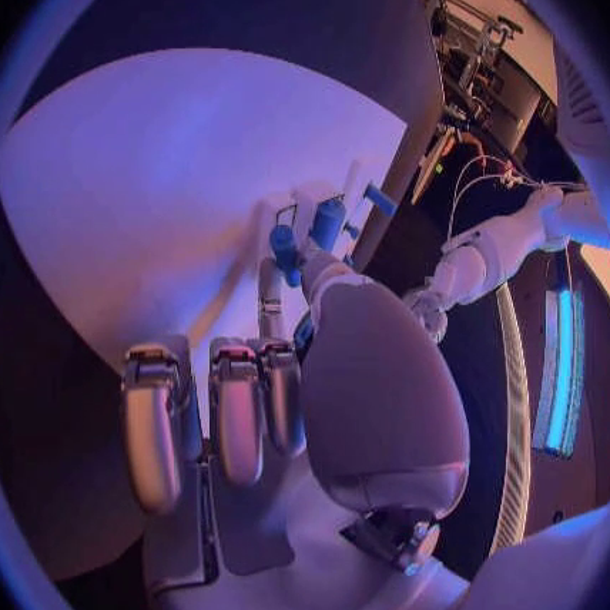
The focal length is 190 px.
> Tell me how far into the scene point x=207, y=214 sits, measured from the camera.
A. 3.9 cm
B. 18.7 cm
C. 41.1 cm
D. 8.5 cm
D
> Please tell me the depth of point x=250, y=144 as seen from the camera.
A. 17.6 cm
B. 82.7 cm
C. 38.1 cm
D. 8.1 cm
D
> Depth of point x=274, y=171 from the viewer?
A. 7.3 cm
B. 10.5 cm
B
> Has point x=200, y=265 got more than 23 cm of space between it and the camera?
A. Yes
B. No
B
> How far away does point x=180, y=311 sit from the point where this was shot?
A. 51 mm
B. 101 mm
B
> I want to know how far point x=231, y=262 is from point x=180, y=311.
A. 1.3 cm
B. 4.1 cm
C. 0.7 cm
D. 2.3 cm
B
